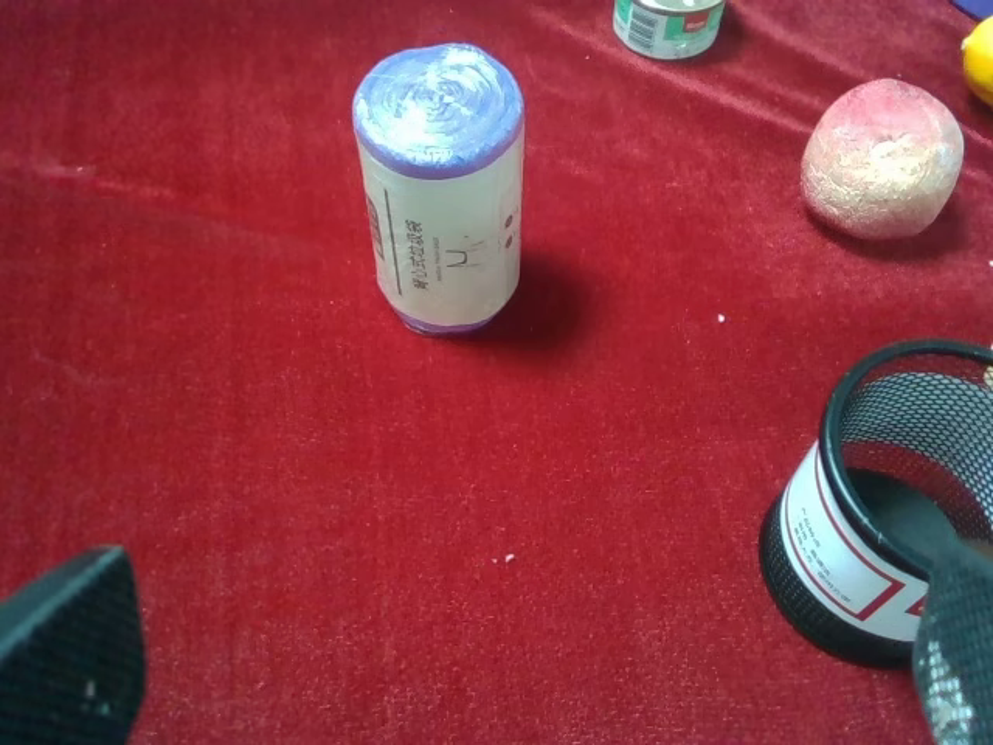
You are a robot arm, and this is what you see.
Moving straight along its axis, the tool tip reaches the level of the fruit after 0.331 meters.
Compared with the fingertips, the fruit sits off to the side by 0.169 meters right.
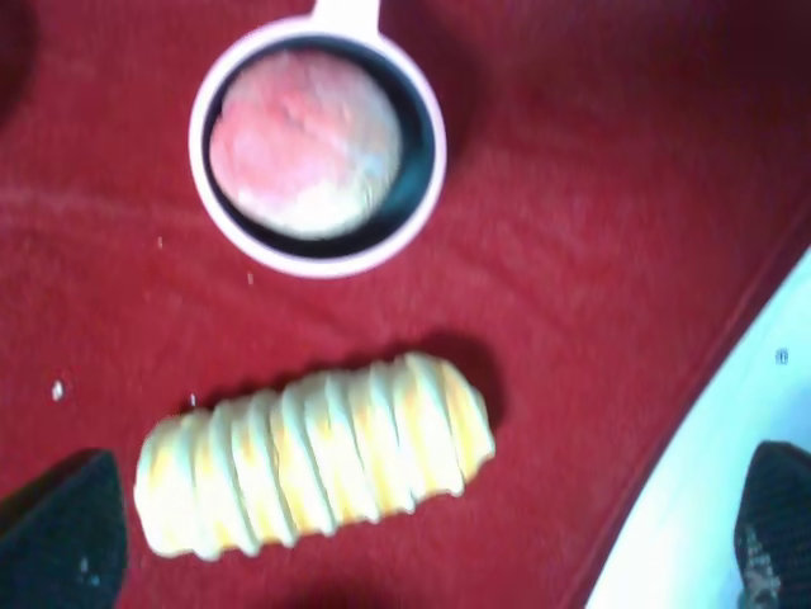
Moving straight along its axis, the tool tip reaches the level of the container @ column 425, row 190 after 0.176 meters.
